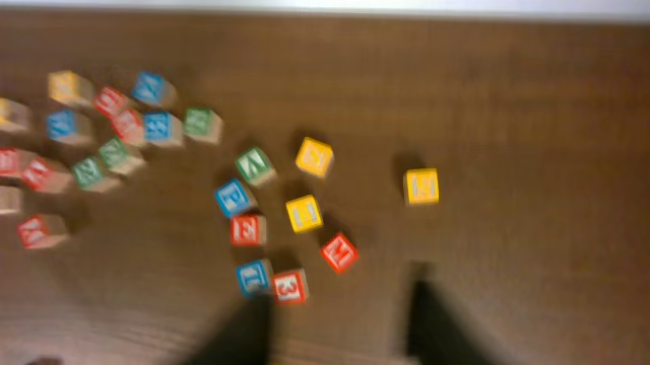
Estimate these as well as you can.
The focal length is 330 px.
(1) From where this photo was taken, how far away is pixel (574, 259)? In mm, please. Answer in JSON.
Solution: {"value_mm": 341}
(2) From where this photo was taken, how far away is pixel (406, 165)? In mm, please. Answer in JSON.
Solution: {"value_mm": 370}
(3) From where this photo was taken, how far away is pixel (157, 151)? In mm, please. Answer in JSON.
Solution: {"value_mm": 401}
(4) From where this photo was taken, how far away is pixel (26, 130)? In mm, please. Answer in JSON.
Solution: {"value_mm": 423}
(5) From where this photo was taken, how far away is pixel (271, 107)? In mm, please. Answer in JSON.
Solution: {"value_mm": 393}
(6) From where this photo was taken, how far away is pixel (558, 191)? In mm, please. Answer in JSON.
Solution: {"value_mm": 351}
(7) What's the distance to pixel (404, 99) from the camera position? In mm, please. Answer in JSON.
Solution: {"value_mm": 378}
